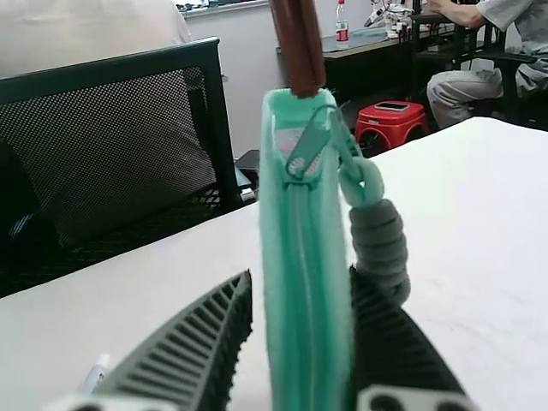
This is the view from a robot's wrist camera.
Say how far the spot at (455, 285) is from the spot at (213, 359). Use cm. Answer in JSON. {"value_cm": 36.1}
Say how far the spot at (118, 398) is from the spot at (306, 272). Use cm. Answer in JSON. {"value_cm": 5.3}
Say how far the spot at (511, 312) is from the spot at (363, 197). Use cm. Answer in JSON. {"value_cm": 31.5}
Let me know the depth of the spot at (306, 272). Use cm. Answer in JSON. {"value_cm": 10.5}
What is the depth value of the spot at (511, 312) in cm? Answer in JSON. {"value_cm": 35.4}
Give the depth of the spot at (455, 285) relative to the camera. Use cm. Answer in JSON. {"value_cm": 39.2}
Depth-wise, which is further back, the spot at (406, 41) or the spot at (363, 197)? Answer in JSON. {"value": "spot at (406, 41)"}
What distance separates the spot at (213, 359) from the camera in cm? Answer in JSON. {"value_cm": 9.6}
